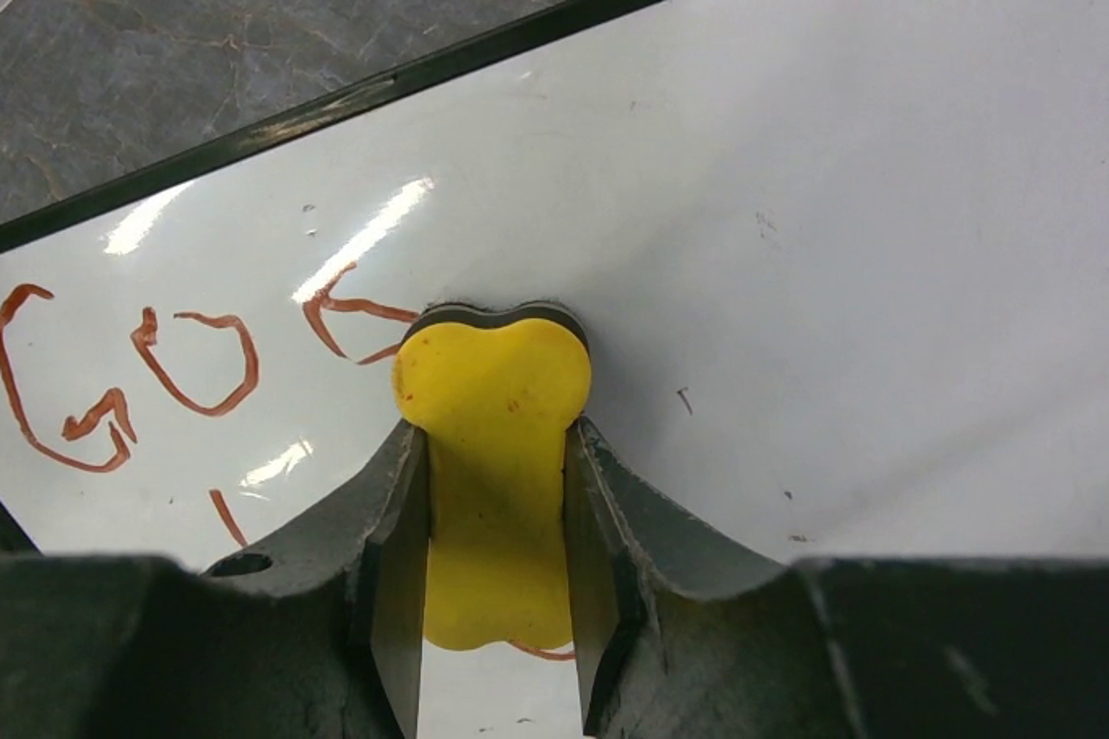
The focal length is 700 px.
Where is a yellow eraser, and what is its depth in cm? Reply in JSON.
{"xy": [489, 382], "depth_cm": 13.1}
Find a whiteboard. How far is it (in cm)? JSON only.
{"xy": [833, 174], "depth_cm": 14.7}
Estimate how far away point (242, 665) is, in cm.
4.4
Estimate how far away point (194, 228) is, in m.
0.153
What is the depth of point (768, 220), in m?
0.151
